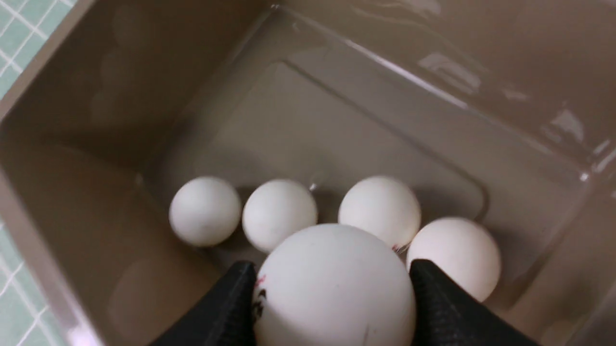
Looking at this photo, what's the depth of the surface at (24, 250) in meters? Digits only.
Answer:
0.201
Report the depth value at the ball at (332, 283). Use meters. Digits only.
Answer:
0.100
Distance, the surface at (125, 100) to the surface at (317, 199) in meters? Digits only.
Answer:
0.144
